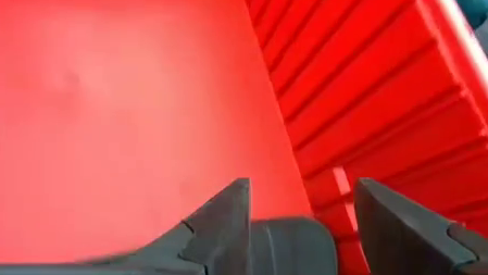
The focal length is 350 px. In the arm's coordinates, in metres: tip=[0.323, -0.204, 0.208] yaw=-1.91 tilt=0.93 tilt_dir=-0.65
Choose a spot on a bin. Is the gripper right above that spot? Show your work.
Bin: at (153, 64)
Where the gripper would land: (183, 271)
Gap right in the picture ≈ -0.053 m
Gap up in the picture ≈ 0.186 m
Picture right, in the arm's axes = (cos(yaw), sin(yaw)) = (cos(-1.91), sin(-1.91)) = (-0.333, -0.943)
Picture up, in the arm's axes = (-sin(yaw), cos(yaw)) = (0.943, -0.333)
Move = gap right × picture right + gap up × picture up = -0.053 × (-0.333, -0.943) + 0.186 × (0.943, -0.333) = (0.193, -0.012) m
New position = tip + move = (0.323, -0.204) + (0.193, -0.012) = (0.516, -0.216) m
Distance to move = √(0.193² + (-0.012)²) = 0.193 m
Lined up (within 0.02 m)? 0.193 ≥ 0.02, so no
